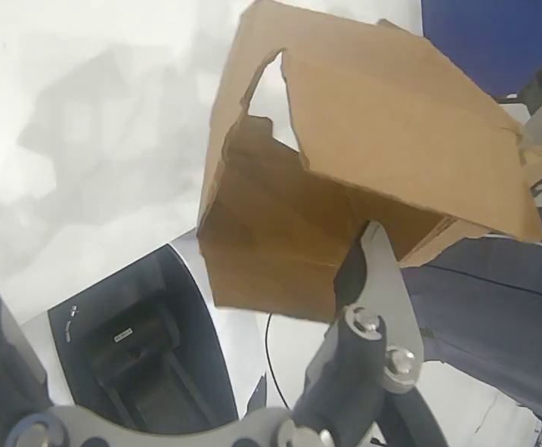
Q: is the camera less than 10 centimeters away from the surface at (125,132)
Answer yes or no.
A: No
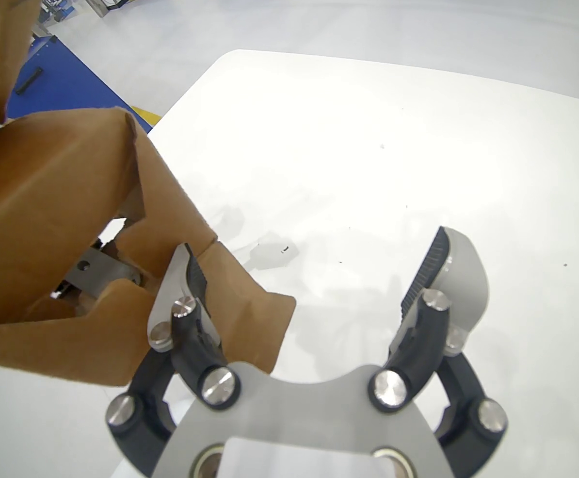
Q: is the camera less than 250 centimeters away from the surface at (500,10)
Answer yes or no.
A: Yes
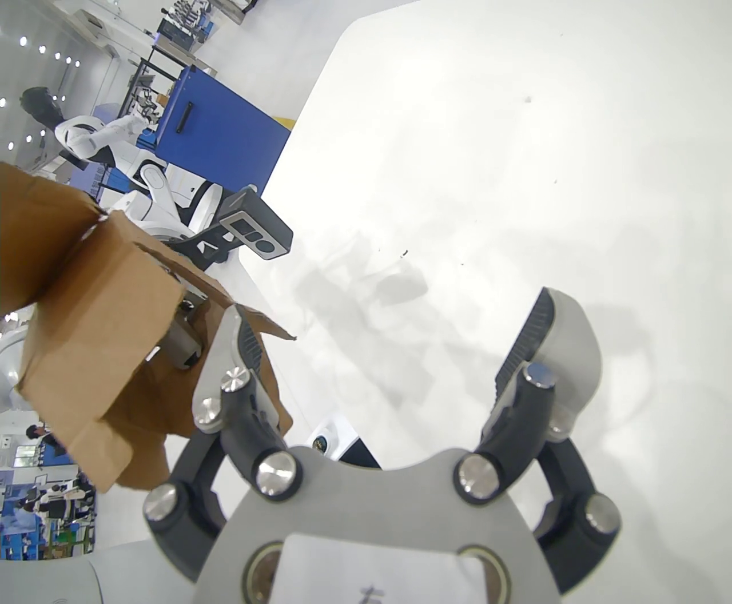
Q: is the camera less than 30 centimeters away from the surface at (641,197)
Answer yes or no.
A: Yes
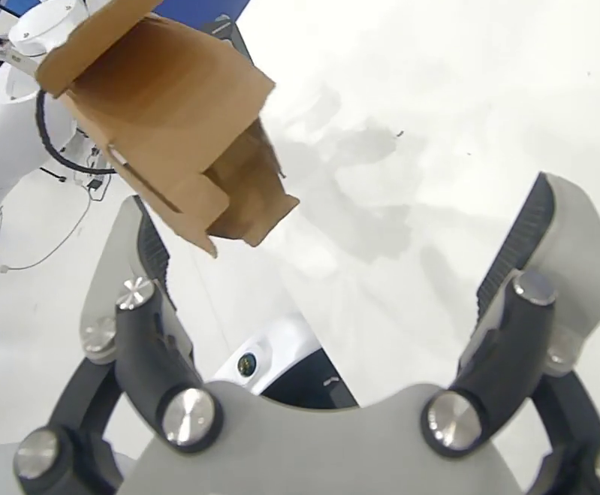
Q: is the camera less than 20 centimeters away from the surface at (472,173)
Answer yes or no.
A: No
